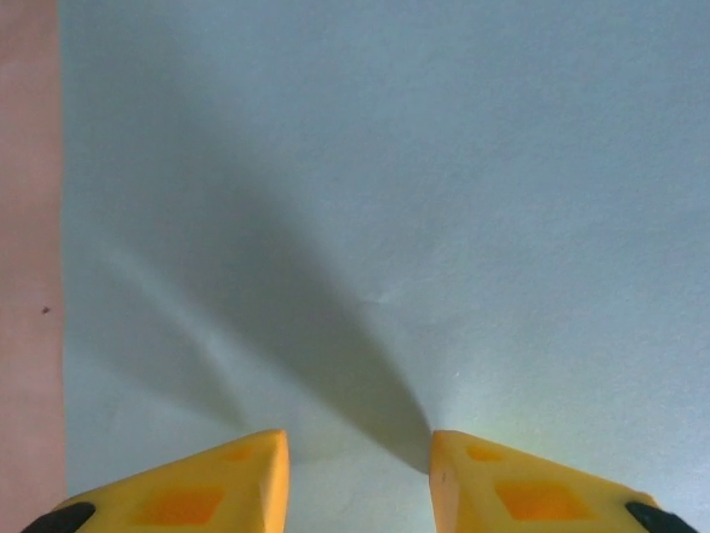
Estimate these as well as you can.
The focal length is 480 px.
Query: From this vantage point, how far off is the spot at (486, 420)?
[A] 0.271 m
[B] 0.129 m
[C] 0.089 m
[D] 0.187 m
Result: C
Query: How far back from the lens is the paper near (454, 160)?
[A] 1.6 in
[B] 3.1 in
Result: B
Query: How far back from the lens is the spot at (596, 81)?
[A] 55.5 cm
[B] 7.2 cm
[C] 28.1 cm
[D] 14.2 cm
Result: B
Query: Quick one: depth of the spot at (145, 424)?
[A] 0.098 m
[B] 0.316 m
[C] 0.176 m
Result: A
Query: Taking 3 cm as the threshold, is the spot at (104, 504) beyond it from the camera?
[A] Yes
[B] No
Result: A
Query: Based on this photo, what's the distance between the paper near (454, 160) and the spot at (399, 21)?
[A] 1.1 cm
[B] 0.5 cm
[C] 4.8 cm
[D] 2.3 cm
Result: D
